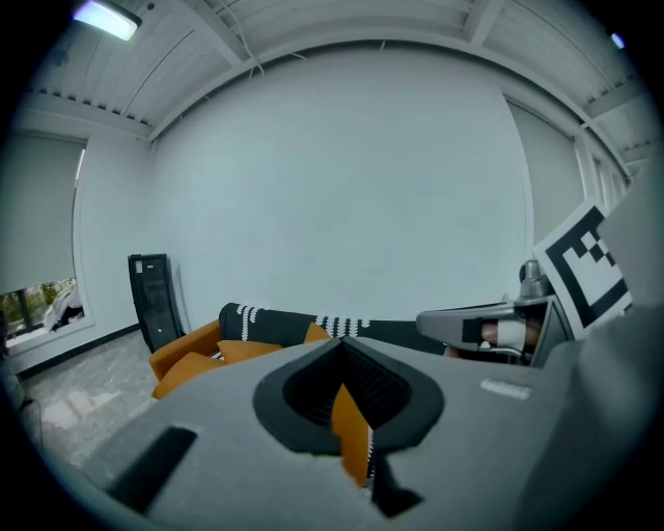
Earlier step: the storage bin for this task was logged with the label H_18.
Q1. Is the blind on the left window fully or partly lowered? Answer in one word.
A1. Partly

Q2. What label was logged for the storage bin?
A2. H_18

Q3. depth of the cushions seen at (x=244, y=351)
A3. Approximately 562 mm.

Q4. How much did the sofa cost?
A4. I can't tell the sofa's price from a photo.

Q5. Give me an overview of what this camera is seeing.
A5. The wide-angle view shows a room with pale walls, a beamed ceiling and a shiny grey floor. An orange sofa with a dark, white-patterned throw sits near the far wall, with a window on the left. Grey gripper parts fill the foreground, and a black-and-white square marker is on the right.

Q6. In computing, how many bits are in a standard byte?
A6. Eight bits

